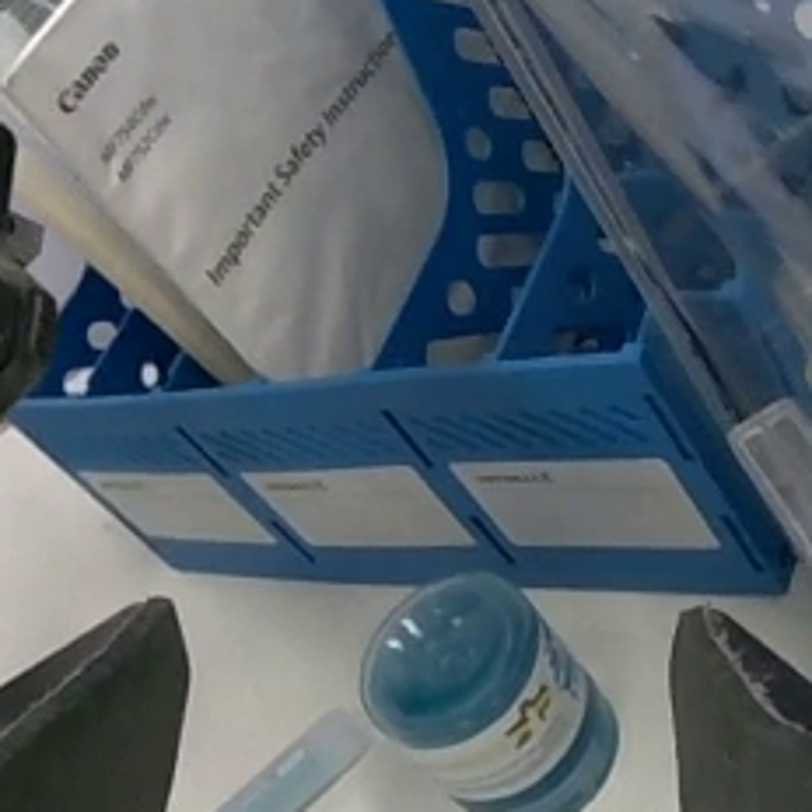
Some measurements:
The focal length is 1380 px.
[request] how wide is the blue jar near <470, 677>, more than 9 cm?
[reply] No.
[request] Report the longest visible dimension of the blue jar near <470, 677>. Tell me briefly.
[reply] Measured along its longest side, the blue jar near <470, 677> is about 0.093 m.
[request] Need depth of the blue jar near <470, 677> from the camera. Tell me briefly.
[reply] From the viewpoint of this photo, the blue jar near <470, 677> is 0.434 m away.
